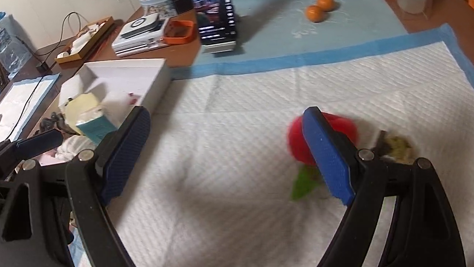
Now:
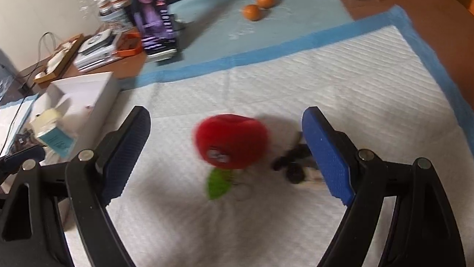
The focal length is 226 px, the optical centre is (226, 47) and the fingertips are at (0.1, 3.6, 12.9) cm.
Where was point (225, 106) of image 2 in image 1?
[300, 104]
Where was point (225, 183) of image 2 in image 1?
[311, 182]
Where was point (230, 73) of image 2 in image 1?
[300, 71]
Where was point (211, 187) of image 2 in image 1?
[297, 186]
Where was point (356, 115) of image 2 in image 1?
[419, 119]
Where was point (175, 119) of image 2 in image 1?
[244, 115]
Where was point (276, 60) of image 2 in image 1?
[344, 62]
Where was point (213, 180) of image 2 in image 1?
[300, 178]
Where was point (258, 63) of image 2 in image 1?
[327, 64]
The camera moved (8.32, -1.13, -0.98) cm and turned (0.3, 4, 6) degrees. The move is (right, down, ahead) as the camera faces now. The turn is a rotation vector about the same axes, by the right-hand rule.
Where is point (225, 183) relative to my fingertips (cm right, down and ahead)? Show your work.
In image 1: (311, 182)
Lens distortion: too large to triangulate
Depth by eye ≈ 19.3 cm
Right of the camera ≈ 0.0 cm
Down from the camera ≈ 13.4 cm
From the fingertips = (right, down, depth) - fingertips = (0.0, 13.4, 19.3) - (0.1, 3.6, 12.9) = (-0.1, 9.8, 6.4) cm
Between the fingers? no
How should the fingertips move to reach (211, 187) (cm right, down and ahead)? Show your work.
In image 1: (297, 186)
Lens distortion: too large to triangulate
Depth by eye ≈ 19.0 cm
Right of the camera ≈ -1.4 cm
Down from the camera ≈ 13.7 cm
From the fingertips = (right, down, depth) - fingertips = (-1.4, 13.7, 19.0) - (0.1, 3.6, 12.9) = (-1.5, 10.1, 6.1) cm
Between the fingers? no
